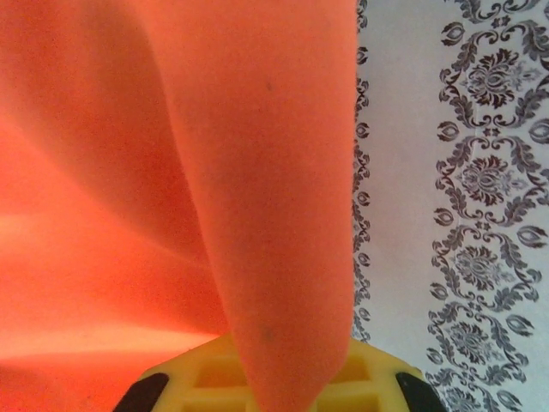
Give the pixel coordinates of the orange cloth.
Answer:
(257,172)

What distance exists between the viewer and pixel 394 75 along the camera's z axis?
24.5cm

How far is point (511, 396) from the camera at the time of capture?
0.223 m

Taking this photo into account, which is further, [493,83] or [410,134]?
[410,134]

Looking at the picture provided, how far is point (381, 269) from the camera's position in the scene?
11.79 inches

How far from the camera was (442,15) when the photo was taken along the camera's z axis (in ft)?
0.679

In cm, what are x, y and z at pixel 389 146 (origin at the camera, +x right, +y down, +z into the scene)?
(9.0, -4.9, 26.2)

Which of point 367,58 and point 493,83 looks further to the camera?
point 367,58

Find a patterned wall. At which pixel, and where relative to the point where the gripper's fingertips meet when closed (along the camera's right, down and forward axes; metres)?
(463,172), offset (0.122, -0.060, 0.124)

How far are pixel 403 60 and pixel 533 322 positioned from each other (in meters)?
0.188

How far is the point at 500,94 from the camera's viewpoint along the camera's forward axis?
0.190 m

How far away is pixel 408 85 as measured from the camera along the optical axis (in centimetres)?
23.7

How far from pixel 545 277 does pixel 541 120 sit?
88 mm

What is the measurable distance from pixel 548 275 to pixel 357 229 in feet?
0.489

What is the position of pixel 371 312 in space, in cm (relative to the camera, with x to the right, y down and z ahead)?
(9.2, 9.8, 32.3)

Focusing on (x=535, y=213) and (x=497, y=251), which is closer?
(x=535, y=213)

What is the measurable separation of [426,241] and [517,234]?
63mm

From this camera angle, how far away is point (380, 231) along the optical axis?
11.43 inches

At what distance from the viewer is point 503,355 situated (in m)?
0.221
